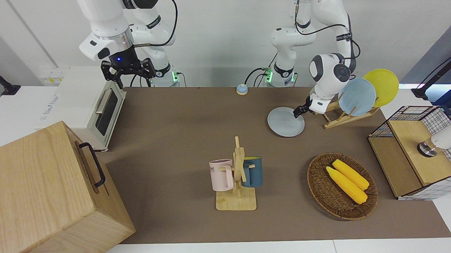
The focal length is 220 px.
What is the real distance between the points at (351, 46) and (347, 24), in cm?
8.4
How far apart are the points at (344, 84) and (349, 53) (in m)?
0.162
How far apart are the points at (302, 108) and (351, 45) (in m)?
0.315
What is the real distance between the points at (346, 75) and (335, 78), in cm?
4.0
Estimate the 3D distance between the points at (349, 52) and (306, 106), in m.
0.272
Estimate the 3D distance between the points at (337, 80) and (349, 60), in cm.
14.4
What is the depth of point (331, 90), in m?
0.836
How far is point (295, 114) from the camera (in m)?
1.042
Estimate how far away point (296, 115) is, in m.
1.036
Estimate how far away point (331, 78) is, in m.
0.805
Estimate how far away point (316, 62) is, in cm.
86.2
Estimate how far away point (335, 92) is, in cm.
84.6
